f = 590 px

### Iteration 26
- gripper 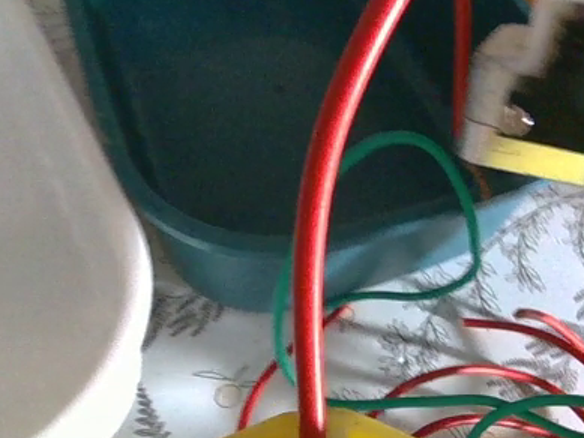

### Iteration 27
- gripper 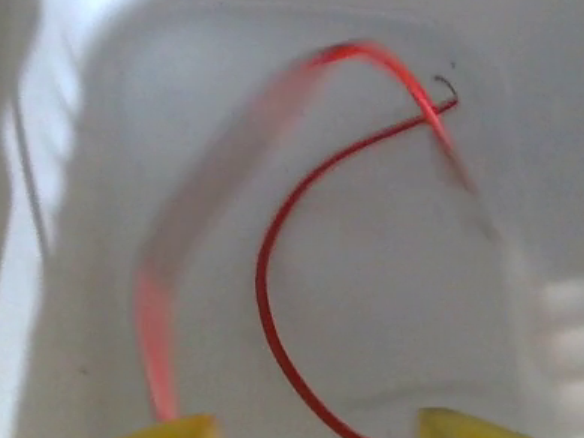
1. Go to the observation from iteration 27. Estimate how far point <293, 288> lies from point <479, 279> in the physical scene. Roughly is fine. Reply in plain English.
Somewhere around 2 in.
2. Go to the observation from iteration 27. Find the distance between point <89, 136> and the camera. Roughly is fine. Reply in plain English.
The depth is 7 in.
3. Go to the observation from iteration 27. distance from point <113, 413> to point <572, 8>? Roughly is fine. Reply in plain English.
The distance is about 7 in.
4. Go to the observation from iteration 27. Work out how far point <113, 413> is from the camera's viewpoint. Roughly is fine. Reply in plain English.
Estimated at 6 in.
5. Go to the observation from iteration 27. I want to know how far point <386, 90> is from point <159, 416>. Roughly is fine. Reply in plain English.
Roughly 5 in.
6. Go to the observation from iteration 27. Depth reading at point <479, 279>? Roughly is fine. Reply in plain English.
That's 7 in.
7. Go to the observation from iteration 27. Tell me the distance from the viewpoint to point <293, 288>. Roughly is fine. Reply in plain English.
Looks like 7 in.
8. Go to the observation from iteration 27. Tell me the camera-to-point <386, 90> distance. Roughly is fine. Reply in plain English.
Roughly 8 in.
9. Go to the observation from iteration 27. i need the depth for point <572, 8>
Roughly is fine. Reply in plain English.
7 in from the camera.
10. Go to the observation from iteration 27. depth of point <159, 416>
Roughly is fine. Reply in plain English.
6 in.
